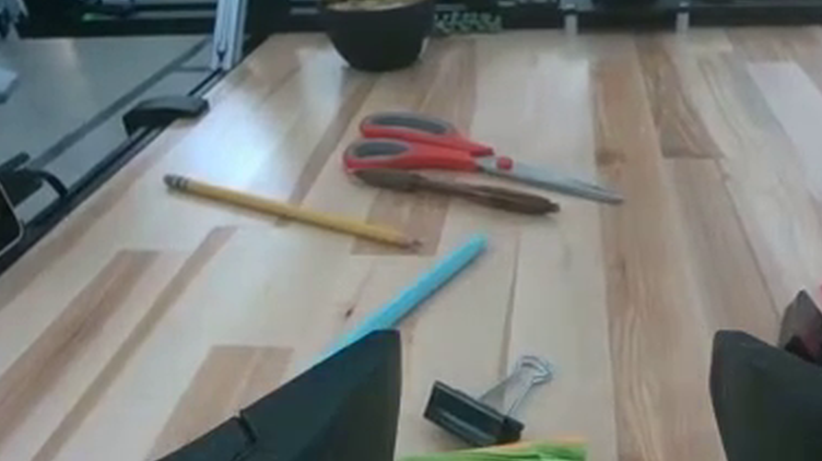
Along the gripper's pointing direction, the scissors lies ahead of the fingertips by 37 centimetres.
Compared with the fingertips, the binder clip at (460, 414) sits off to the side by 2 centimetres to the left.
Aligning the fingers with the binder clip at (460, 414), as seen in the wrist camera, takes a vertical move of 10 centimetres down.
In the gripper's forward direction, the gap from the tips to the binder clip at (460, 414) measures 13 centimetres.
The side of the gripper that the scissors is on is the left.
